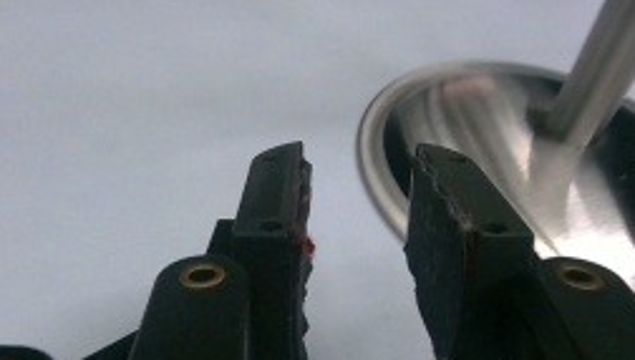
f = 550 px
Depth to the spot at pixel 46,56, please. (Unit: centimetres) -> Depth: 23.3 cm.
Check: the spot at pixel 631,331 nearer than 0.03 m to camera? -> No
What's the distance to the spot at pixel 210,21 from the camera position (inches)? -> 10.6 in or so.
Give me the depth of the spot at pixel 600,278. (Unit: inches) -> I'd say 2.9 in.
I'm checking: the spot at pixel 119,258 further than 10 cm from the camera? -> Yes
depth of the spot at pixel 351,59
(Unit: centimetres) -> That's 25.7 cm.
